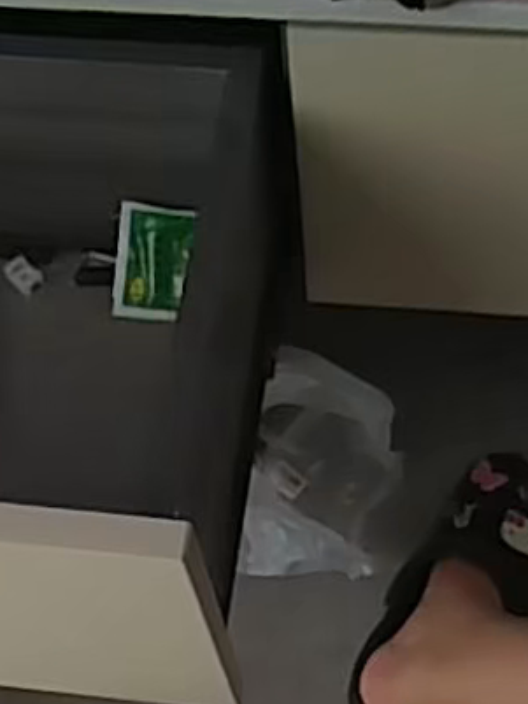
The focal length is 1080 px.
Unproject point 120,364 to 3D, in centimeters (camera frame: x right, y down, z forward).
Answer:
(-9.0, 0.9, 68.8)

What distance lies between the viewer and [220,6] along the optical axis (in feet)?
1.831

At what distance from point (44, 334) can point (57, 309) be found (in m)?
0.018

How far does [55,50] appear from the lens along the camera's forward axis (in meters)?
0.623

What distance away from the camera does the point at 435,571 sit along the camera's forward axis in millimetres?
783

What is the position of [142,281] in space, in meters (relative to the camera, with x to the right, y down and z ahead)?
(-0.076, -0.042, 0.705)

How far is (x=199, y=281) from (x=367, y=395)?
11.82 inches

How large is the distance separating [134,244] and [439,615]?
1.070ft

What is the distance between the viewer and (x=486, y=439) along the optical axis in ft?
3.288

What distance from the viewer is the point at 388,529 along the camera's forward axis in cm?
91.4

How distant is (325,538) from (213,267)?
0.340 m

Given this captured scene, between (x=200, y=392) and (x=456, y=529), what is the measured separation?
35.6 centimetres

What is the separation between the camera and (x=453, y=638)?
72.6 cm

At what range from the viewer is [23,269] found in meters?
0.716

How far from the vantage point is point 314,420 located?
90.4 cm

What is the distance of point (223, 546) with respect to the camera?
577mm

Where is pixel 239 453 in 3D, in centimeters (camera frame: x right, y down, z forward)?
(-1.4, 6.0, 62.4)
